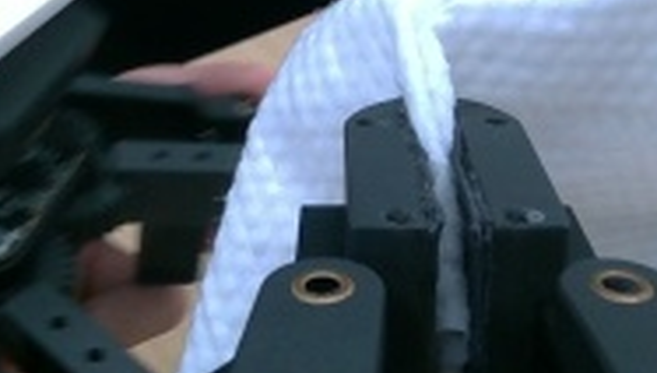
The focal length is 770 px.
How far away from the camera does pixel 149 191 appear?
18.7 cm

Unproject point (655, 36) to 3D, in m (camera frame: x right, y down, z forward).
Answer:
(0.047, -0.021, 0.105)

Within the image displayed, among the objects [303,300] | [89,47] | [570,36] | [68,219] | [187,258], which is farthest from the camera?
[187,258]

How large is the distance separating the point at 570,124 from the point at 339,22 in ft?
0.12

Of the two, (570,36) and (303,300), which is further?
(570,36)

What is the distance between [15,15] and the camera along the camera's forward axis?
122 mm

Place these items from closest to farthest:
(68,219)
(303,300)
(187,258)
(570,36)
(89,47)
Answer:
1. (303,300)
2. (570,36)
3. (89,47)
4. (68,219)
5. (187,258)

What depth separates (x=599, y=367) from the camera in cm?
6.0

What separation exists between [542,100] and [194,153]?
0.342ft

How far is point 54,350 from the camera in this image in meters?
0.15

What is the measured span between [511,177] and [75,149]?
4.71 inches

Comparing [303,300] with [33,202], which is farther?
[33,202]

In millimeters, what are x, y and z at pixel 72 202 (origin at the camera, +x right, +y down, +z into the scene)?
(-57, 3, 174)

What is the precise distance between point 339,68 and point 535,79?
0.092ft

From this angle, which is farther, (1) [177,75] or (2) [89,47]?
(1) [177,75]

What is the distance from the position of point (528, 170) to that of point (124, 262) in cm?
16.1

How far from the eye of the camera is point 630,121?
114mm

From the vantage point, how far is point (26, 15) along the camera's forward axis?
0.404ft

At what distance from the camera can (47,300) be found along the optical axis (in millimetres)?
153

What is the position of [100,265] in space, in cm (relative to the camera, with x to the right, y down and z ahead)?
(-6.4, 2.2, 22.0)

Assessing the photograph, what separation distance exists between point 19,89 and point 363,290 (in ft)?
0.31

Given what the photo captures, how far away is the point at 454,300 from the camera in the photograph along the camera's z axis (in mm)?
84

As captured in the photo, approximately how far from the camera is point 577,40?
0.333 ft
